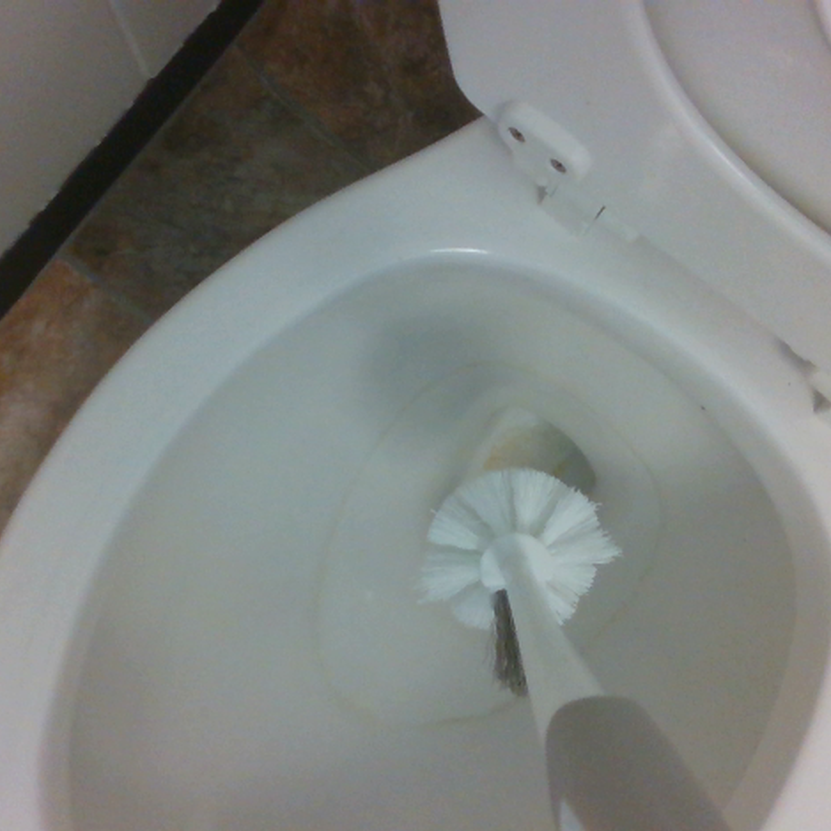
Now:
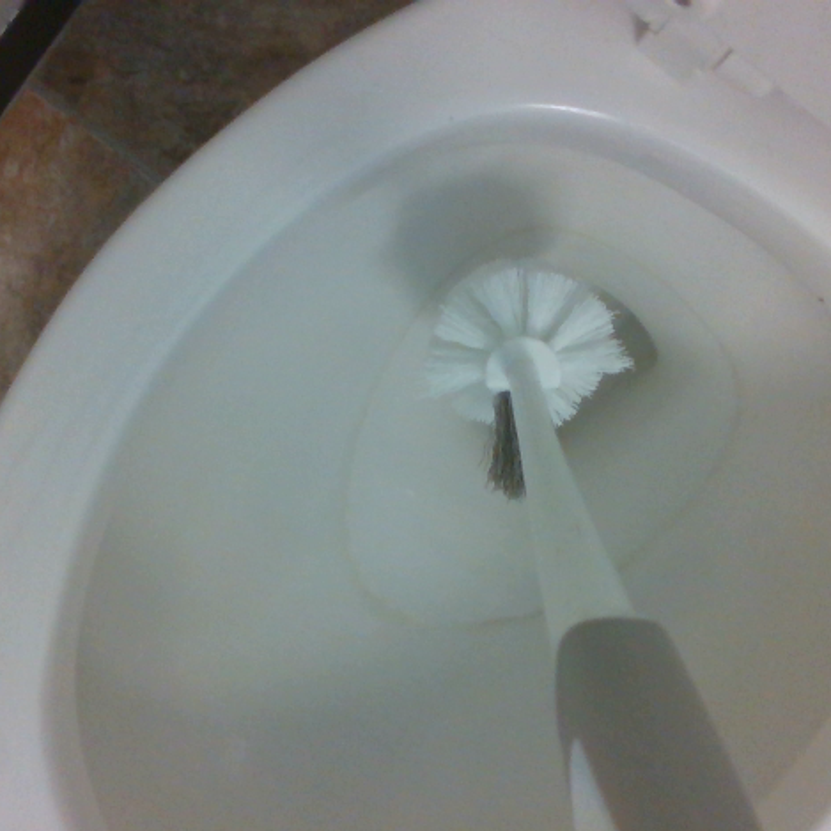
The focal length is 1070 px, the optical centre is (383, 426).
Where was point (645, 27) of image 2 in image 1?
[543, 191]
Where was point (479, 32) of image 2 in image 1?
[416, 193]
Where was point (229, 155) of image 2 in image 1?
[216, 284]
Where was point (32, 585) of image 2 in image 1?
[30, 643]
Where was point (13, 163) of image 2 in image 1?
[40, 322]
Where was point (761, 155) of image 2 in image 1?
[644, 290]
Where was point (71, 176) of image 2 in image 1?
[90, 333]
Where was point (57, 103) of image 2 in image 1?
[82, 272]
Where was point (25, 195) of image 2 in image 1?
[49, 349]
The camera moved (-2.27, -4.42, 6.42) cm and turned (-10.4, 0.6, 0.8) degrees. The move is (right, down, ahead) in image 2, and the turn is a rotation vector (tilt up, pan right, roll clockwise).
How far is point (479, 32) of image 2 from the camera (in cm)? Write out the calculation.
Same point in image 1: (416, 193)
Lens distortion: small
With the camera's turn undone = (416, 193) rotated by (10.4, -0.6, -0.8) degrees = (402, -22)
Shift in x = 402 - 479 = -77 px
Pixels from centre = 402 - 383 = 19 px
Depth = (focal length * move right - pixels from centre * move ahead) / shift = (1070 * (-2.27) - 19 * 6.42) / (-77) = (-2428.9 - 121.98) / (-77) = -2550.88 / (-77) = 33.1 cm
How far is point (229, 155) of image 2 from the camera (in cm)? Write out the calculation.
Same point in image 1: (216, 284)
Lens distortion: small
With the camera's turn undone = (216, 284) rotated by (10.4, -0.6, -0.8) degrees = (194, 81)
Shift in y = 81 - 155 = -74 px
Pixels from centre = 81 - 426 = -345 px
Depth = (focal length * move down - pixels from centre * move ahead) / shift = (1070 * (-4.42) - (-345) * 6.42) / (-74) = (-4729.4 - (-2214.9)) / (-74) = -2514.5 / (-74) = 34.0 cm
